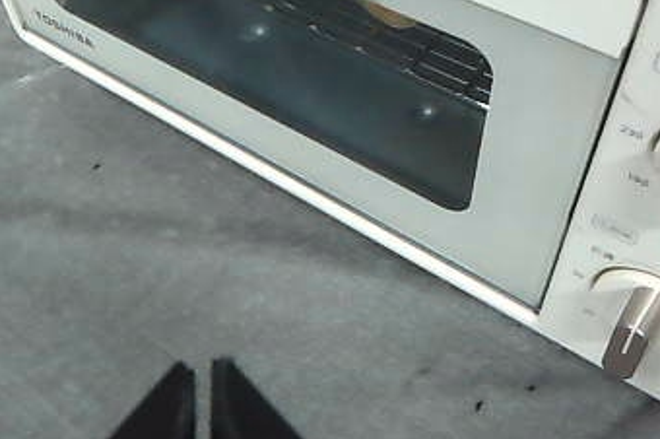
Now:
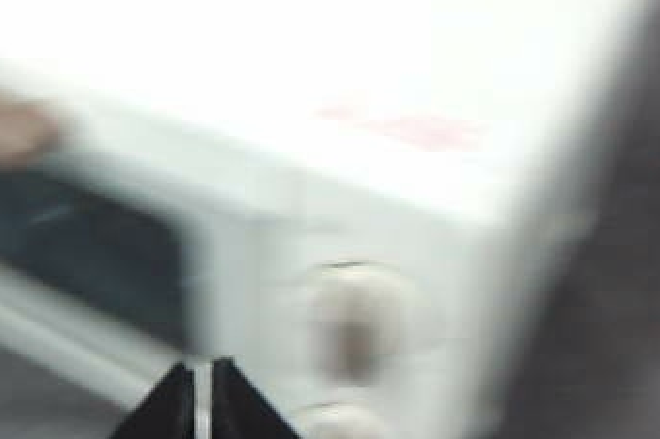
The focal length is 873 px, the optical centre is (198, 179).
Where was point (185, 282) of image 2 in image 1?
[476, 116]
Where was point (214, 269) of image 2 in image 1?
[523, 104]
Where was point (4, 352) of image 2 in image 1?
[222, 170]
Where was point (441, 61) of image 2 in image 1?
out of view
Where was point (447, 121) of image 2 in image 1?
out of view
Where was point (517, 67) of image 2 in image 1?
out of view
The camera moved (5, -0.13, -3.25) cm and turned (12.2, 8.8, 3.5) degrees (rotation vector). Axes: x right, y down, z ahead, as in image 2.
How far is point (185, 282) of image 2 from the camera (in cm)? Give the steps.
In image 1: (476, 116)
Lens distortion: small
Without the rotation = (476, 116) rotated by (-12.2, -8.8, -3.5) degrees = (336, 290)
Shift in x = 336 - 185 = 151 px
Pixels from centre = 336 - 198 = 138 px
Depth = (focal length * move right - pixels from centre * move ahead) / shift = (873 * 5 - 138 * (-3.25)) / 151 = (4365 - (-448.5)) / 151 = 4813.5 / 151 = 31.9 cm
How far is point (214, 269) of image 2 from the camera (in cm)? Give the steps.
In image 1: (523, 104)
Lens distortion: small
Without the rotation = (523, 104) rotated by (-12.2, -8.8, -3.5) degrees = (378, 275)
Shift in x = 378 - 214 = 164 px
Pixels from centre = 378 - 198 = 180 px
Depth = (focal length * move right - pixels from centre * move ahead) / shift = (873 * 5 - 180 * (-3.25)) / 164 = (4365 - (-585)) / 164 = 4950 / 164 = 30.2 cm
